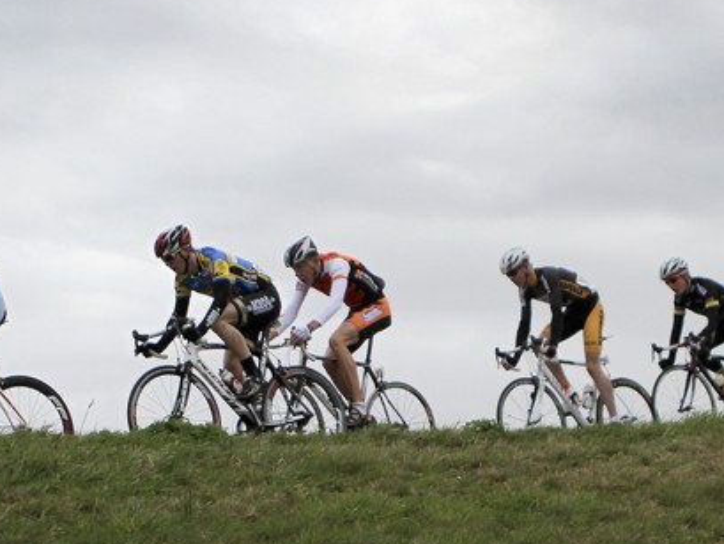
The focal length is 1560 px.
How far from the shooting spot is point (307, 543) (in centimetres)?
1363

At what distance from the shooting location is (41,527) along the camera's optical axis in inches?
540

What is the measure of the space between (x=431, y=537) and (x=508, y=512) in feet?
4.89

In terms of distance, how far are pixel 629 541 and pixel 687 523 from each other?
1.21 metres

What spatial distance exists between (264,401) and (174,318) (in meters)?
1.67

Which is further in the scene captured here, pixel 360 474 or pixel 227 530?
pixel 360 474

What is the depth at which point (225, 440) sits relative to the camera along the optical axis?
58.7 ft

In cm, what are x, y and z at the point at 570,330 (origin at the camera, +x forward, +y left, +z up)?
(2337, -309, -86)

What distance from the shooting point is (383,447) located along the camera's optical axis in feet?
59.3

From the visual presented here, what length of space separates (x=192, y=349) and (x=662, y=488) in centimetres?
613

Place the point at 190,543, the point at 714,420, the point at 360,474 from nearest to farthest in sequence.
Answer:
the point at 190,543, the point at 360,474, the point at 714,420

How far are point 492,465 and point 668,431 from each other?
3374mm

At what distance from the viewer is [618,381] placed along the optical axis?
24.2 m

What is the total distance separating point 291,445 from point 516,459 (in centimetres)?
253

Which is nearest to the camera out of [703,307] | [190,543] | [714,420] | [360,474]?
[190,543]

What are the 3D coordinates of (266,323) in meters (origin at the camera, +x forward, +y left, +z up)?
(20.28, 1.24, -0.67)

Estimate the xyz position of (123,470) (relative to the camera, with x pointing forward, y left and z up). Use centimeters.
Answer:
(1587, 243, -202)

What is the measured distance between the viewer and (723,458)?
18249mm

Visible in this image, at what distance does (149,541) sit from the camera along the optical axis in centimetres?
1349

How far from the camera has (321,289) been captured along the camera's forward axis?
835 inches

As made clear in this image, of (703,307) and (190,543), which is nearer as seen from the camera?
(190,543)

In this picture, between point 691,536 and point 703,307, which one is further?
point 703,307

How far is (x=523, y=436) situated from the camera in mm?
19236
